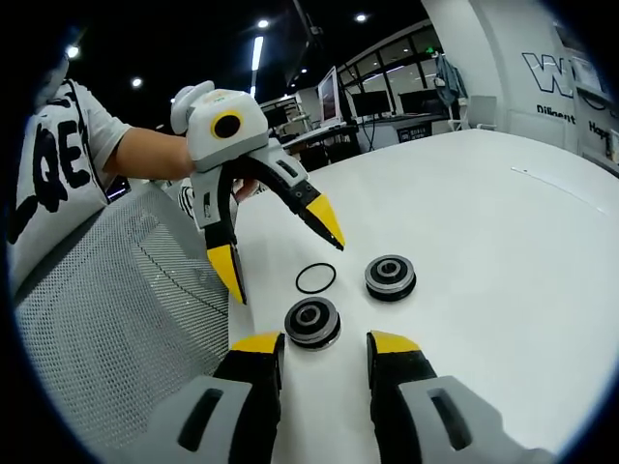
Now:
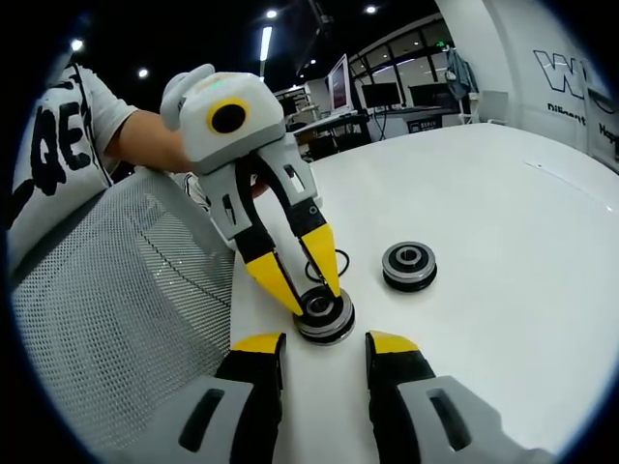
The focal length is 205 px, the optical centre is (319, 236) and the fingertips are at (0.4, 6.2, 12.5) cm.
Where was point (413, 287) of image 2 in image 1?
[394, 297]
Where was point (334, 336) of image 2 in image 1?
[322, 342]
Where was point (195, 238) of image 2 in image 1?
[192, 253]
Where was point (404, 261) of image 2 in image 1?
[385, 274]
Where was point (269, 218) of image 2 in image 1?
[262, 232]
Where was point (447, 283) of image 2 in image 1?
[431, 289]
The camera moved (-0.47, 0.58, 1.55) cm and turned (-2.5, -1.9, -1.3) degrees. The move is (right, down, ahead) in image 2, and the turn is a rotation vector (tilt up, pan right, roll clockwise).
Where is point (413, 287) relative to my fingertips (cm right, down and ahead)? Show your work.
In image 1: (394, 297)
Lens distortion: too large to triangulate
Depth ≈ 13.3 cm
Right of the camera ≈ 6.8 cm
Down from the camera ≈ 3.6 cm
From the fingertips = (right, down, depth) − fingertips = (6.8, 3.6, 13.3) − (0.4, 6.2, 12.5) = (6.4, -2.6, 0.8) cm
Between the fingers? no
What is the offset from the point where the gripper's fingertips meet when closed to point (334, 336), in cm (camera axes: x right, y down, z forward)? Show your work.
In image 1: (322, 342)
Lens distortion: small
Without the rotation = (322, 342) rotated by (2.5, 1.9, 1.3) degrees = (326, 331)
Shift in x = 326 − 334 = -8 px, too small to triangulate
Depth ≈ 12.0 cm
Right of the camera ≈ 1.0 cm
Down from the camera ≈ 6.4 cm
From the fingertips = (right, down, depth) − fingertips = (1.0, 6.4, 12.0) − (0.4, 6.2, 12.5) = (0.6, 0.2, -0.5) cm
Between the fingers? yes
